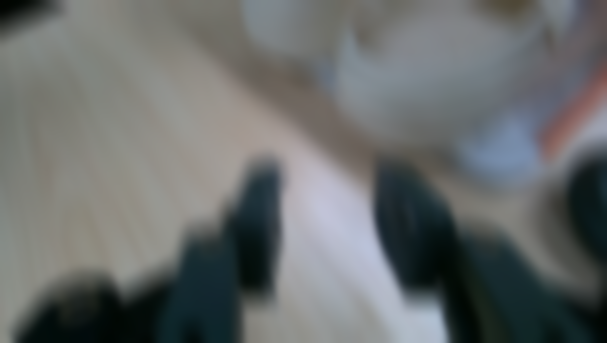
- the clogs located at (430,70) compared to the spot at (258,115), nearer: the clogs located at (430,70)
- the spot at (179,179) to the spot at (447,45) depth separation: 1.1 inches
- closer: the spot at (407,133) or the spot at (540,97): the spot at (407,133)
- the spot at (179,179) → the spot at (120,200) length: 1.6 inches
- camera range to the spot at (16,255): 7.6 inches
